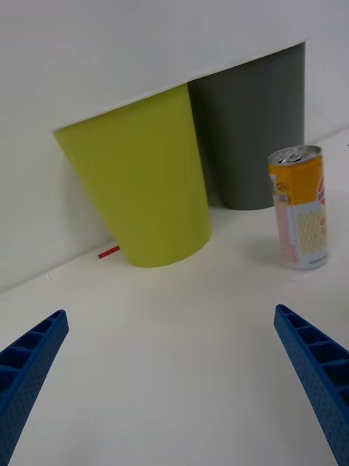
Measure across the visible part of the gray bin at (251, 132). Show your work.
Physical size ≈ 22.4 cm
Edges: (246, 64), (271, 206)
Apparent size = √((271 − 246)² + (206 − 64)²) = 144 px
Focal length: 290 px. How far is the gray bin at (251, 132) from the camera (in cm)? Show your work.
Depth = focal length × physical size / apparent size = 290 × 22.4 / 144 = 45.1 cm
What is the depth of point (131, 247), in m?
0.436
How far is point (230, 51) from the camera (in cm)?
54.3
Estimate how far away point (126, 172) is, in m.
0.357
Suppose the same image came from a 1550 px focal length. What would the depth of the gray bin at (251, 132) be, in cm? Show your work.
Depth = focal length × physical size / apparent size = 1550 × 22.4 / 144 = 241.1 cm
